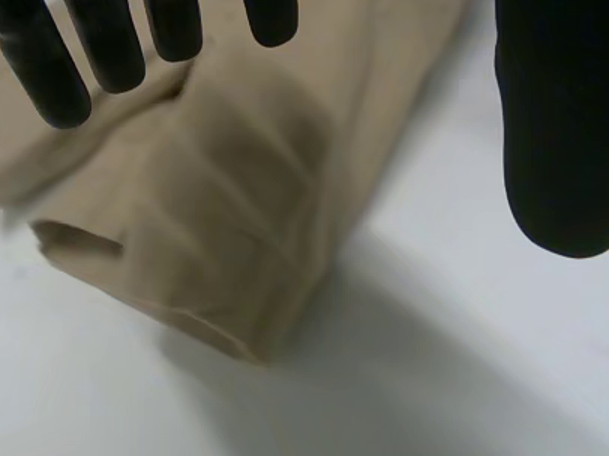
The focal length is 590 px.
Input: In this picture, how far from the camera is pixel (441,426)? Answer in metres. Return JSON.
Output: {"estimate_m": 0.199}
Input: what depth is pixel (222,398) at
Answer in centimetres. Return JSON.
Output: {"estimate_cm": 23.0}
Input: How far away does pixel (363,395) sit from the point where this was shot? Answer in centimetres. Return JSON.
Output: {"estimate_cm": 21.2}
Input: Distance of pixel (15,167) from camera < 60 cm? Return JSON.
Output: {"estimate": true}
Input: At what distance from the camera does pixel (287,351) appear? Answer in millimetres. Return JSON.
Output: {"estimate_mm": 232}
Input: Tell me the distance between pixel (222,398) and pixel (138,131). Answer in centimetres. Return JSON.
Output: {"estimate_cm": 17.2}
